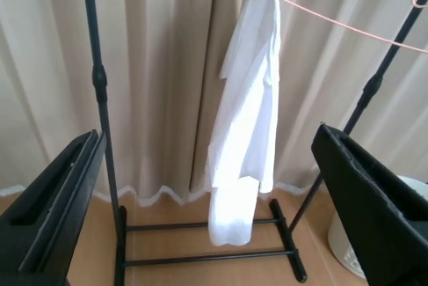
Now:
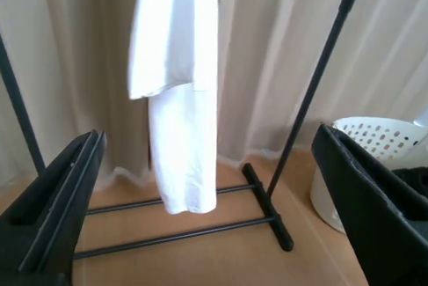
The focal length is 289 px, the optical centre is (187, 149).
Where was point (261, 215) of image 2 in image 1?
[281, 247]
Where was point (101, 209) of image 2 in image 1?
[148, 227]
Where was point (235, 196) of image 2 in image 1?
[260, 228]
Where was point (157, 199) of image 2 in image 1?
[195, 223]
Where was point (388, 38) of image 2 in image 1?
[412, 106]
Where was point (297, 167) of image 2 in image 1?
[319, 206]
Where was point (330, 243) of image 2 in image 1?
[341, 280]
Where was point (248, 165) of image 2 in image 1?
[274, 200]
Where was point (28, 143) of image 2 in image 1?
[110, 181]
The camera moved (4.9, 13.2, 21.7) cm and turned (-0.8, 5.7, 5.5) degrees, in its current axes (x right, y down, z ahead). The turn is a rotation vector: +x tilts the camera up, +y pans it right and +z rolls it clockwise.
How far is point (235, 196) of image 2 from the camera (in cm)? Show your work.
Match in image 1: (260, 228)
Lens distortion: small
With the camera's turn undone = (260, 228) rotated by (0.8, -5.7, -5.5) degrees = (237, 216)
Parallax in y = 216 − 196 = 20 px
Pixels from centre = 216 − 149 = 67 px
Depth = (focal length × move down − pixels from centre × move ahead) / parallax = (289 × 13.2 − 67 × 21.7) / 20 = (3814.8 − 1453.9) / 20 = 2360.9 / 20 = 118.0 cm
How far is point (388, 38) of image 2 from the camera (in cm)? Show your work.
Match in image 1: (412, 106)
Lens distortion: small
With the camera's turn undone = (412, 106) rotated by (0.8, -5.7, -5.5) degrees = (365, 86)
Parallax in y = 86 − 38 = 48 px
Pixels from centre = 86 − 149 = -63 px
Depth = (focal length × move down − pixels from centre × move ahead) / parallax = (289 × 13.2 − (-63) × 21.7) / 48 = (3814.8 − (-1367.1)) / 48 = 5181.9 / 48 = 108.0 cm
